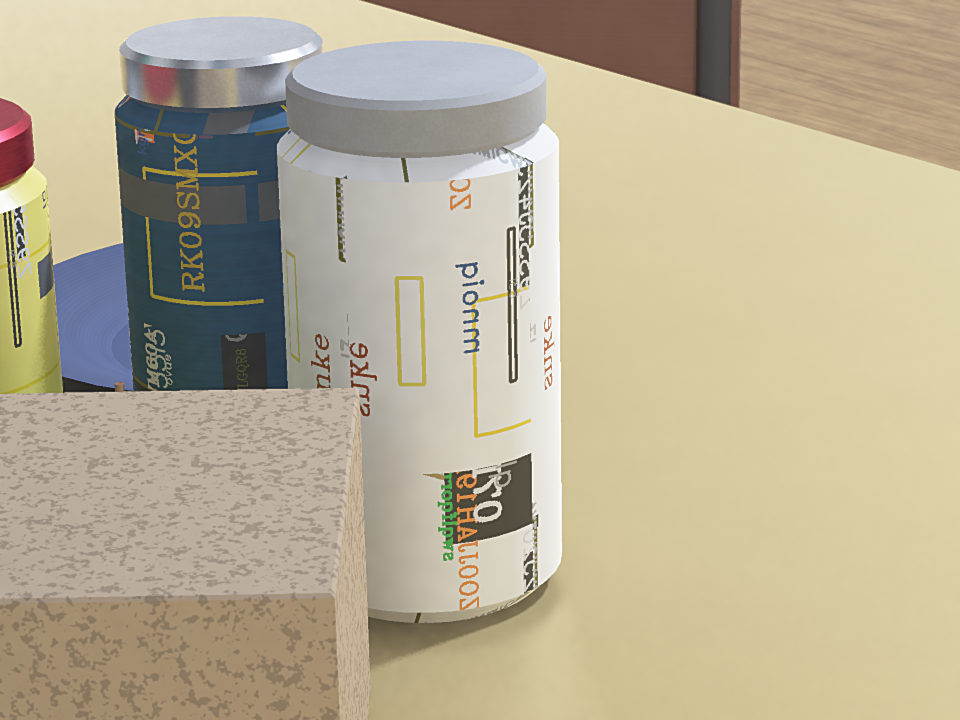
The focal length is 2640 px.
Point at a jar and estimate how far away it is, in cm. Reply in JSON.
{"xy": [432, 309], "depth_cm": 68.0}
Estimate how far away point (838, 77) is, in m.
5.07
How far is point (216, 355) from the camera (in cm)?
75.4
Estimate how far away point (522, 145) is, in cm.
68.4
